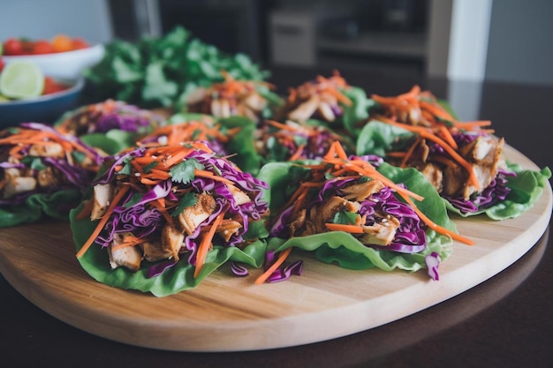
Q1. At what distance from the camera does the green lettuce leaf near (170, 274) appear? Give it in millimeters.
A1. The green lettuce leaf near (170, 274) sits about 482 millimeters away.

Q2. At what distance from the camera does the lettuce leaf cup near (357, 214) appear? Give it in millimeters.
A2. The lettuce leaf cup near (357, 214) sits about 494 millimeters away.

